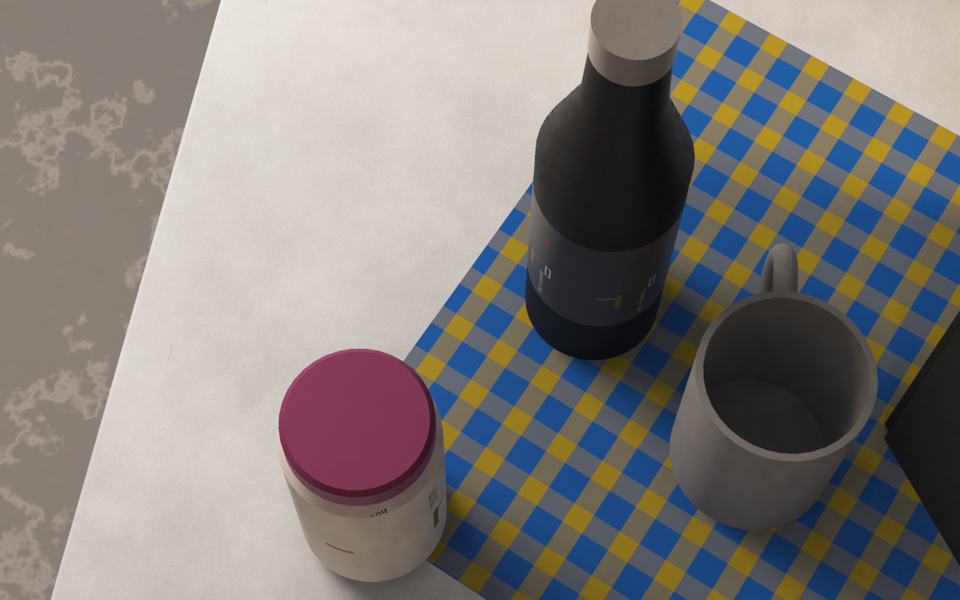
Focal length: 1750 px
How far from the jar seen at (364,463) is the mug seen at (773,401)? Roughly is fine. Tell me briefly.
Around 22 cm, point to point.

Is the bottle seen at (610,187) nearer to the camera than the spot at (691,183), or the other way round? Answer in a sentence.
Pretty sure it's the bottle seen at (610,187).

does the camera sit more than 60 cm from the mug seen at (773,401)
Yes.

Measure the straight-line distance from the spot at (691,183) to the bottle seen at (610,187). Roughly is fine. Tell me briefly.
About 18 cm, straight-line.

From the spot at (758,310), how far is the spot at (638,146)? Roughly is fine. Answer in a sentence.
The distance is about 11 cm.

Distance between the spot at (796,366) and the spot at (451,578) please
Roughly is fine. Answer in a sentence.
The distance is about 17 cm.

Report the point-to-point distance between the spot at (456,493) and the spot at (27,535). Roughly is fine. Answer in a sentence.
It's about 85 cm.

